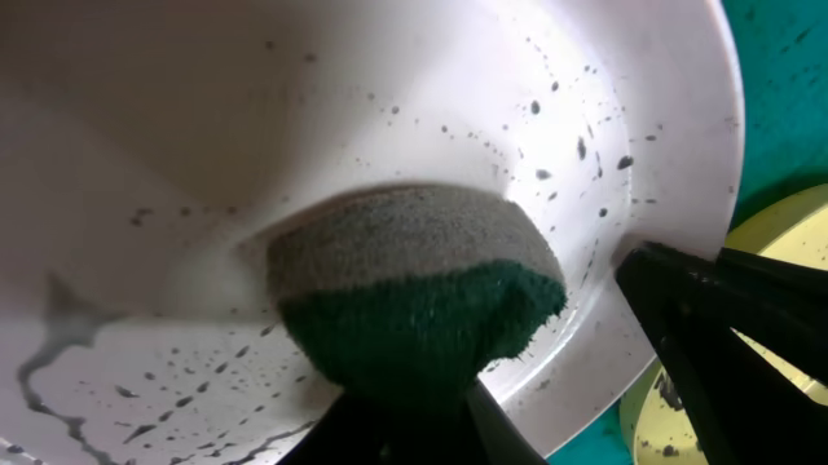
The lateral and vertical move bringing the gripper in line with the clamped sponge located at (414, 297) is 0.001 m right and 0.031 m up.
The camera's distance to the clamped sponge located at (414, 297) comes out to 0.071 m.
